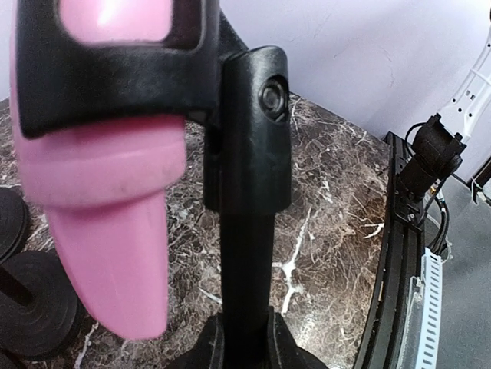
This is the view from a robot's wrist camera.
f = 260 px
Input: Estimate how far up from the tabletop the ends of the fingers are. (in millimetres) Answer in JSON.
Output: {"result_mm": 145}
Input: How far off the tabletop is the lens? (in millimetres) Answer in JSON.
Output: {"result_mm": 246}
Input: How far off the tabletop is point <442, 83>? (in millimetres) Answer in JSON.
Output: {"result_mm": 179}
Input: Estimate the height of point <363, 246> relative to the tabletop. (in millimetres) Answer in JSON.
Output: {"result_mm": 0}
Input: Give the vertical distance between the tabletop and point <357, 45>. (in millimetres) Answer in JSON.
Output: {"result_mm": 156}
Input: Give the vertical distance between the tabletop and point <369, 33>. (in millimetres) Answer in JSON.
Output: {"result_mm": 195}
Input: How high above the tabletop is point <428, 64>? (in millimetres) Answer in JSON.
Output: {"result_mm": 200}
